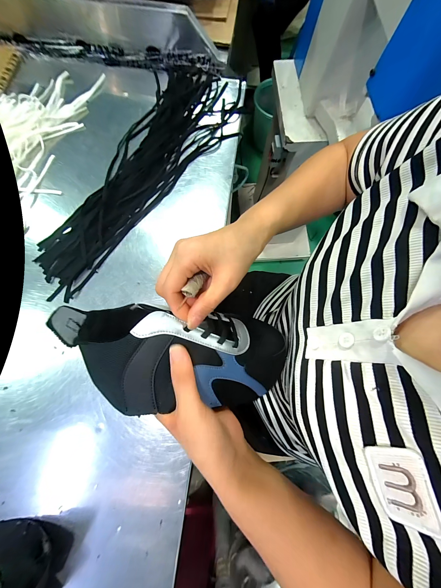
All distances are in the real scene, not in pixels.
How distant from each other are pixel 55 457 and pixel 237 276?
37.7 centimetres

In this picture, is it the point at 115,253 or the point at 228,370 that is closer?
the point at 228,370

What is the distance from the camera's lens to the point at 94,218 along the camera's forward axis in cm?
38.9

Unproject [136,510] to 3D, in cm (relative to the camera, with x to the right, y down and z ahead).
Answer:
(-11.6, 30.1, 31.6)

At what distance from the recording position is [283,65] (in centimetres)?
65.8

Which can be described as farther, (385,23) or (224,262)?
(385,23)

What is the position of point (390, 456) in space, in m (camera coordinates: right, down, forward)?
(0.105, 0.101, 0.141)

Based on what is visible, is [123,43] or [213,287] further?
[123,43]

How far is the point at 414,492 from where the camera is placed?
13.0 centimetres

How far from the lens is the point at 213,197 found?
0.433 metres

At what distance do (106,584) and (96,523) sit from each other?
69 mm

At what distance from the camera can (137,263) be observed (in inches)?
15.58

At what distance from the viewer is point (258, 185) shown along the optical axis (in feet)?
4.106

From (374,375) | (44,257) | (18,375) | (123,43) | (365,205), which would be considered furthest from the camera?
(123,43)

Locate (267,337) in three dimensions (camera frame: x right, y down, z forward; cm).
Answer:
(6.0, 5.6, 29.1)

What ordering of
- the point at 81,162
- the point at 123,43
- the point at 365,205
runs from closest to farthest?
the point at 365,205
the point at 81,162
the point at 123,43

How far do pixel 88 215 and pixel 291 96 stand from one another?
0.644 m

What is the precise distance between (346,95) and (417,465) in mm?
777

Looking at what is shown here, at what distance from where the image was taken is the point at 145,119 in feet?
1.483

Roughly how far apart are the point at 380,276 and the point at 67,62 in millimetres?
755

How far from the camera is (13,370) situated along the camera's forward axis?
0.354 meters

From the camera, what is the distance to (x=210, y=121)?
0.462 m

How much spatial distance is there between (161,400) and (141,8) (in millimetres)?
666
